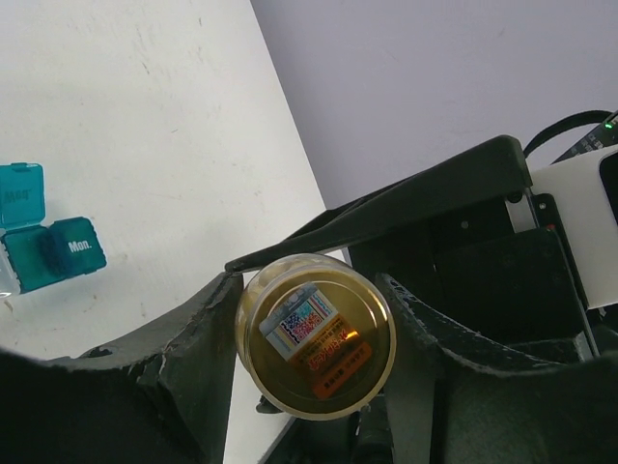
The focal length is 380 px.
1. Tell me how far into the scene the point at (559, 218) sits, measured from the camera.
16.2 centimeters
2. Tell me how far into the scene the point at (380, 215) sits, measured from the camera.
15.5 centimeters
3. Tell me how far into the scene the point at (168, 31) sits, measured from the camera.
43.4 centimeters
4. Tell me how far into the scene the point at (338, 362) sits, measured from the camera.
10.8 centimeters
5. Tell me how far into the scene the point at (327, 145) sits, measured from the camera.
67.2 centimeters
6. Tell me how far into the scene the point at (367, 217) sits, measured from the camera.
15.5 centimeters
